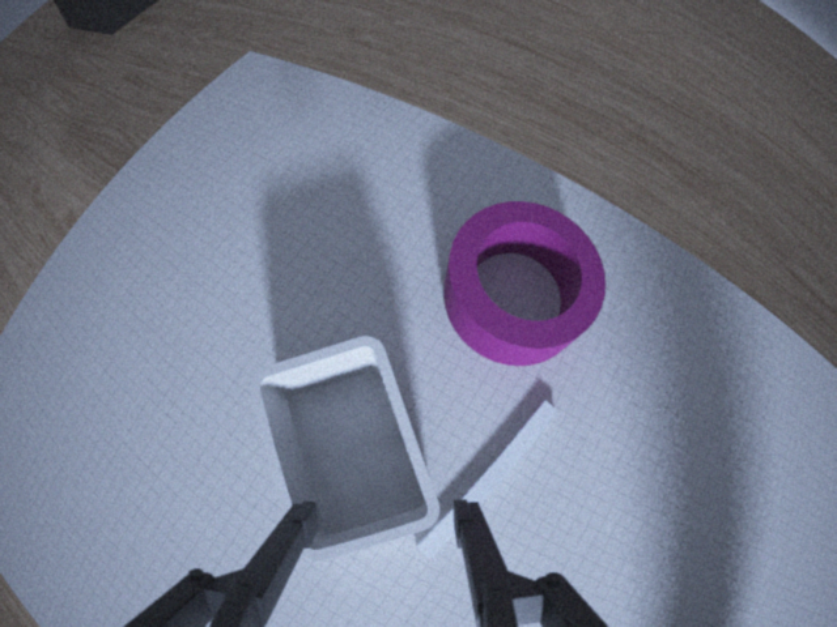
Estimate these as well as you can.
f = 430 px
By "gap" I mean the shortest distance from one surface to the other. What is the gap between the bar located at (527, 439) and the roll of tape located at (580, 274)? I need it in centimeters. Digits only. 3
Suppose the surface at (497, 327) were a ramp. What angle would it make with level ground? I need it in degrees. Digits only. 1
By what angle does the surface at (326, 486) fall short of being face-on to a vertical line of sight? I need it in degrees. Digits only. 0
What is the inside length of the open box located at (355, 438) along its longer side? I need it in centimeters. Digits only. 10
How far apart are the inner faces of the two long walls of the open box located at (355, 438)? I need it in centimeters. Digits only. 7
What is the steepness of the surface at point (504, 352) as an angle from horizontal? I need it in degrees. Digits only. 90
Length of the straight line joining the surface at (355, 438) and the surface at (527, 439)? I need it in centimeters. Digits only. 12
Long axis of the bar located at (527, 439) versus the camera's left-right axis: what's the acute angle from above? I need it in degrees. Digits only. 48
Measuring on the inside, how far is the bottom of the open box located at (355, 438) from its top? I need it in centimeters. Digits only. 6
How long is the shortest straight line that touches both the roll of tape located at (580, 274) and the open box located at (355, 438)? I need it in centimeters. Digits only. 6
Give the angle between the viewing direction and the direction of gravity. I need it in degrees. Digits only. 21
